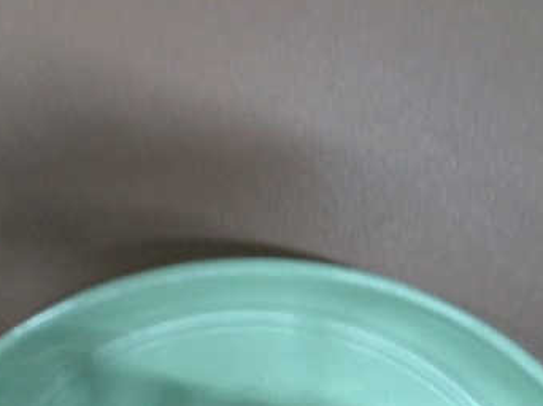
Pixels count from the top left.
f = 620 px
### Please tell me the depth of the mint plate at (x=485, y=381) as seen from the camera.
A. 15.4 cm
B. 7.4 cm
A

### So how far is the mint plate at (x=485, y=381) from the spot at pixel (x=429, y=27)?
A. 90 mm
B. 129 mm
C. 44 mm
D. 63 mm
A

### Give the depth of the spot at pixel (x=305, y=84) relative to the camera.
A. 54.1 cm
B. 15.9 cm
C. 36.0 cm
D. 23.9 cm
B

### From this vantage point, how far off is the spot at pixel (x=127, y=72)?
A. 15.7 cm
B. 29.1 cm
A

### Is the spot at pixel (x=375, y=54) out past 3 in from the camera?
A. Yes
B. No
A

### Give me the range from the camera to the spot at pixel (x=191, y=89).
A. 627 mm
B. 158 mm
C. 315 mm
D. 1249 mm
B

